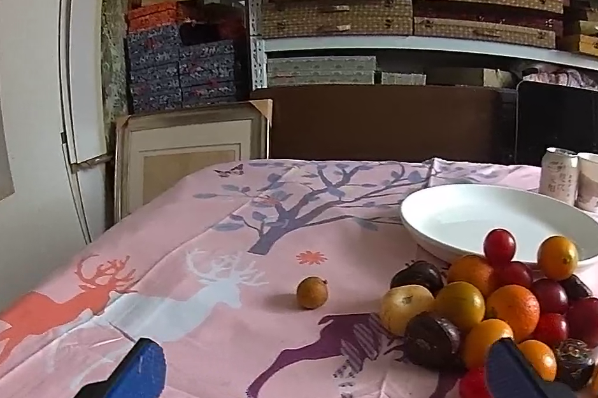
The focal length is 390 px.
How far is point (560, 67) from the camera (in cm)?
119.5
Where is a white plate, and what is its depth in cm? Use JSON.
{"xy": [448, 220], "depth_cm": 47.8}
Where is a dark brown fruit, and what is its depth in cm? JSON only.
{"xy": [430, 338], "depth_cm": 24.5}
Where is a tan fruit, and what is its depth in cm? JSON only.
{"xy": [405, 301], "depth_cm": 28.4}
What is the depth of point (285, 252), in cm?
42.4
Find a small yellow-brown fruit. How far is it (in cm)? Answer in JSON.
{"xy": [310, 292], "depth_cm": 32.3}
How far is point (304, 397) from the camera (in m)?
0.236
